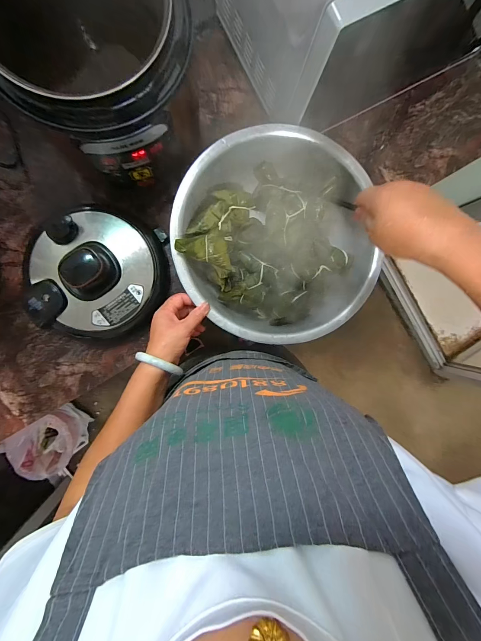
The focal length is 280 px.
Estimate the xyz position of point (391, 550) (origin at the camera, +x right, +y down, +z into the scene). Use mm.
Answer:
(93, 141, 174)

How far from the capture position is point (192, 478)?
0.23 metres

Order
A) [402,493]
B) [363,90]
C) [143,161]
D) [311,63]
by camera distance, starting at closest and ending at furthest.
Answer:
[402,493], [311,63], [143,161], [363,90]

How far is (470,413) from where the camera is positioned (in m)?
1.29

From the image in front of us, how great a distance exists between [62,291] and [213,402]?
382mm

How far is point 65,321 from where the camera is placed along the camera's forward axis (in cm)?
51.2

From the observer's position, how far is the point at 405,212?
0.916ft

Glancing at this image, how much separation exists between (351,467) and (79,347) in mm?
537

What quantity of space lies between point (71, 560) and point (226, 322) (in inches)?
13.09

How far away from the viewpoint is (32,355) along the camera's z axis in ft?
1.83

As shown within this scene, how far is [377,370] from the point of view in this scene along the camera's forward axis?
1.48m

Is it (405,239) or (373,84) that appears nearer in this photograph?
(405,239)

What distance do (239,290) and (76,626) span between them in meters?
0.41

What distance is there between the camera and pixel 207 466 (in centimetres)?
23.3

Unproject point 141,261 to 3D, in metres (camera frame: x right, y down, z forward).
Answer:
(-0.182, -0.109, 0.521)

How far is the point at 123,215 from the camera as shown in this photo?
562 mm

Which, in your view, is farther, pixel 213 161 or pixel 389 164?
pixel 389 164

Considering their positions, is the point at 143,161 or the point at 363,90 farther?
the point at 363,90

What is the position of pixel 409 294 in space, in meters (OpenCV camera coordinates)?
(0.801, -0.122, 1.340)

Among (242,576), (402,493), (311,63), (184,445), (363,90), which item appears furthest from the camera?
(363,90)

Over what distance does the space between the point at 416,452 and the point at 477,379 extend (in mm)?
536

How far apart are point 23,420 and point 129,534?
1.648 feet

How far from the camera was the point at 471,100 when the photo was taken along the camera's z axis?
623 mm
